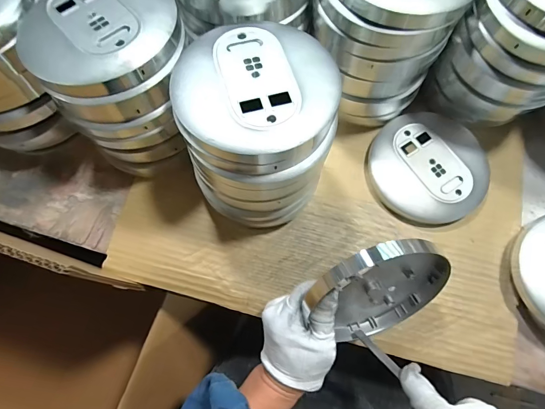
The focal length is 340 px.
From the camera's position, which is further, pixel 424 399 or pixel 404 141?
pixel 404 141

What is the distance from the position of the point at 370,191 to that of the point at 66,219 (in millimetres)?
359

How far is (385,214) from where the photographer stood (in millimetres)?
392

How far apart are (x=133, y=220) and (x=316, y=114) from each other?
0.247 meters

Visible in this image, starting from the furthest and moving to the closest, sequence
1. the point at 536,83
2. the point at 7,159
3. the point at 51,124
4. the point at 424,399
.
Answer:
the point at 7,159 > the point at 51,124 > the point at 536,83 > the point at 424,399

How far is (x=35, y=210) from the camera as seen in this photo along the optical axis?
0.399 metres

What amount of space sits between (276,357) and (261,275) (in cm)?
9.2

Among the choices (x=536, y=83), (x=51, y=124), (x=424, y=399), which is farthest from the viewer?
(x=51, y=124)

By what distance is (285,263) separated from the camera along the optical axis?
0.381 meters

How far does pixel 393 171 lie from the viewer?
1.276ft

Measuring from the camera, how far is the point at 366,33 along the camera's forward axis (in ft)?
1.039

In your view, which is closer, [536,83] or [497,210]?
[536,83]

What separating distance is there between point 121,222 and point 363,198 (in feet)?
0.925

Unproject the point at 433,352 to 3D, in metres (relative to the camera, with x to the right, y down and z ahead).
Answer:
(0.168, 0.154, 0.353)

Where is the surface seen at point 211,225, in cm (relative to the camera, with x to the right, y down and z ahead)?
(-7.0, 2.4, 39.0)

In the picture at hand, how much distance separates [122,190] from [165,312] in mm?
169

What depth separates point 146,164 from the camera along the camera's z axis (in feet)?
1.312

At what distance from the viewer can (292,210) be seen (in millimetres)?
368

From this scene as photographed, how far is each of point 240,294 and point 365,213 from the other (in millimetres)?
170

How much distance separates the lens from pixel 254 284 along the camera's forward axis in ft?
1.232

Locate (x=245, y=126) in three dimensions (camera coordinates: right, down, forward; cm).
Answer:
(-2.0, -5.8, 25.1)

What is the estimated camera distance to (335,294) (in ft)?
0.944
